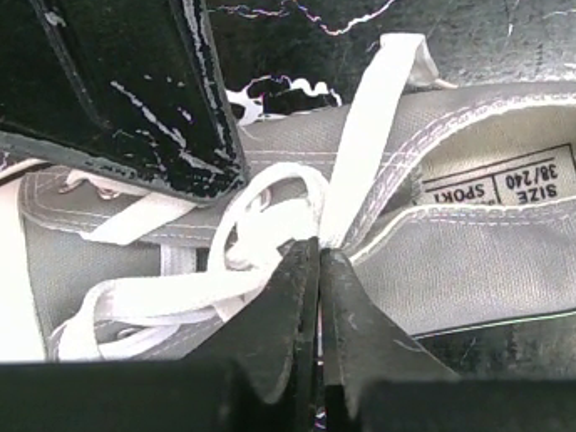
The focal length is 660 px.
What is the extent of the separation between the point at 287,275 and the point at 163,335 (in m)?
0.09

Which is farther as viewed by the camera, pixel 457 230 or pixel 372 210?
pixel 457 230

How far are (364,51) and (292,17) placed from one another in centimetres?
2.9

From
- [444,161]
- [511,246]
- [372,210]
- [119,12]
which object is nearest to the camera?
[119,12]

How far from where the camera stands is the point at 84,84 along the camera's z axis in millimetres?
115

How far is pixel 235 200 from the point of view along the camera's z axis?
0.17m

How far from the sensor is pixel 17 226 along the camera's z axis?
20.9cm

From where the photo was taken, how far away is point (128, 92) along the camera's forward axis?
0.390 feet

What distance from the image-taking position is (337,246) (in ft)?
0.49

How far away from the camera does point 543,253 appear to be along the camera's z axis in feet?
0.55

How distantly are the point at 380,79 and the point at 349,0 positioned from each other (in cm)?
8.3

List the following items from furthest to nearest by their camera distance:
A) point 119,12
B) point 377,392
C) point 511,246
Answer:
point 511,246 → point 119,12 → point 377,392

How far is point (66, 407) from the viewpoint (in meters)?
0.04

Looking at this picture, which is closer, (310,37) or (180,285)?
(180,285)

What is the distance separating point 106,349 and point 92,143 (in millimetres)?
96

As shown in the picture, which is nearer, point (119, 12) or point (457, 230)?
point (119, 12)

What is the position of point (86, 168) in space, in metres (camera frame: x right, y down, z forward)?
(-0.038, -0.009, 0.125)

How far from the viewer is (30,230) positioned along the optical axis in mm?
207

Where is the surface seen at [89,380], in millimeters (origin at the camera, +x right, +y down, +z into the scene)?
(-10, 9, 36)

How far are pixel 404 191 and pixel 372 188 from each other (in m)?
0.03

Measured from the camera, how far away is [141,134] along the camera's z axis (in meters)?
0.12

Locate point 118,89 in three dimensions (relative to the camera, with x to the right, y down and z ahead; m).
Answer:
(-0.030, -0.023, 0.118)

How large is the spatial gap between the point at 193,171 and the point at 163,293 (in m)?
0.06
